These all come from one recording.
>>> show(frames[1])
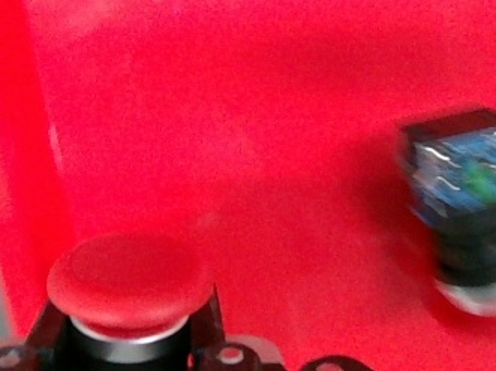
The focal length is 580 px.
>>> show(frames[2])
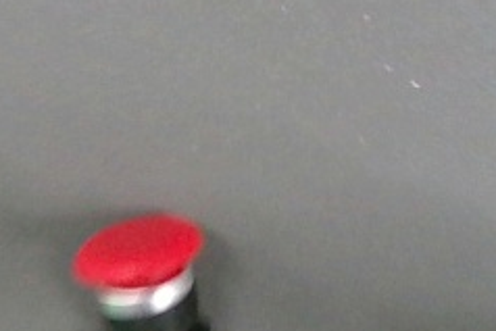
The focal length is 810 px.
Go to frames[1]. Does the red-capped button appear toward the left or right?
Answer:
left
